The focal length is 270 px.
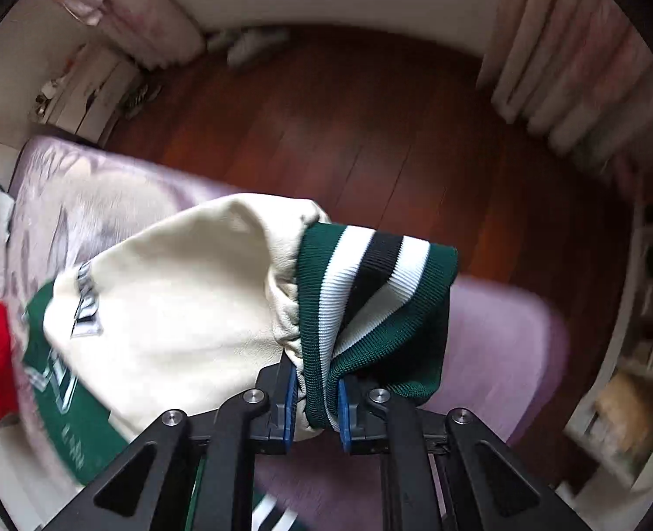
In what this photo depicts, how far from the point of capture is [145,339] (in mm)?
139

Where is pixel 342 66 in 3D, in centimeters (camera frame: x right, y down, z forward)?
(5.8, -64.2, 68.8)

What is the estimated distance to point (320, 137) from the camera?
0.67 m

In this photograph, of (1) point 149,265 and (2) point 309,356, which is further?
(1) point 149,265

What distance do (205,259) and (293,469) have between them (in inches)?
6.19

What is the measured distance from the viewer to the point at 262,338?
0.13 meters

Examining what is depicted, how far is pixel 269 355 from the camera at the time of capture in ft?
0.41

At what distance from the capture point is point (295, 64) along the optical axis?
2.412 ft

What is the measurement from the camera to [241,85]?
784 mm

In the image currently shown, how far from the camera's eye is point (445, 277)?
0.08 metres

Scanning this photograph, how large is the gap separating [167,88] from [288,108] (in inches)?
30.32

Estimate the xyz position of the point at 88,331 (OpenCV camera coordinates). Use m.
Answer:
(-0.198, 0.054, 0.152)

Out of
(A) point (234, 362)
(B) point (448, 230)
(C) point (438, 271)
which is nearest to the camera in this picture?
(C) point (438, 271)

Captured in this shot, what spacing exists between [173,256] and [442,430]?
0.15 meters

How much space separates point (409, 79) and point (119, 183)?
78.2 centimetres

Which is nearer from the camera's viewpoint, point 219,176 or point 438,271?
point 438,271

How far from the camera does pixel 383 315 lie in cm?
8.2

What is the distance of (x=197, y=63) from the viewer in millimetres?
882

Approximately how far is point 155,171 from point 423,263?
23.6 centimetres

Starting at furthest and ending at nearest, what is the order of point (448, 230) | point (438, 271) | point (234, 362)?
point (448, 230) > point (234, 362) > point (438, 271)

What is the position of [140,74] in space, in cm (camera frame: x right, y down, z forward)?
(-107.0, -113.5, 97.5)

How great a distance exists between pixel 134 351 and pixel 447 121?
2.571ft

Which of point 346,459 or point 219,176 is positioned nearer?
point 346,459
